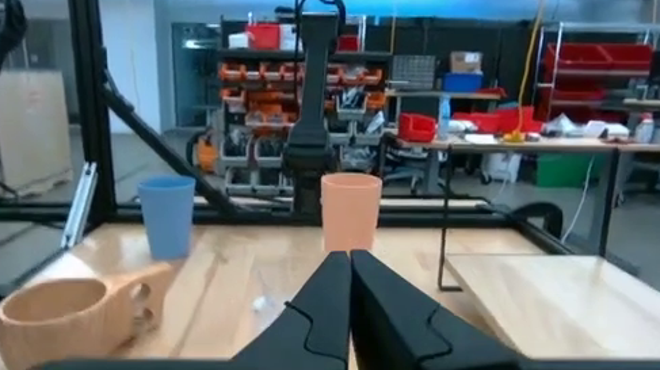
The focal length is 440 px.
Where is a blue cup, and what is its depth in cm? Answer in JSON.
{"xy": [168, 190], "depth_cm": 58.3}
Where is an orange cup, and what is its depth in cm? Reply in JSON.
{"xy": [348, 190], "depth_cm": 51.4}
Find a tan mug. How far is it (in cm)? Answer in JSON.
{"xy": [68, 319], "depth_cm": 34.6}
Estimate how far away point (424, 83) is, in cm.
426.5
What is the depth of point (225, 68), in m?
2.407
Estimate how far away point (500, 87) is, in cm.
447.0
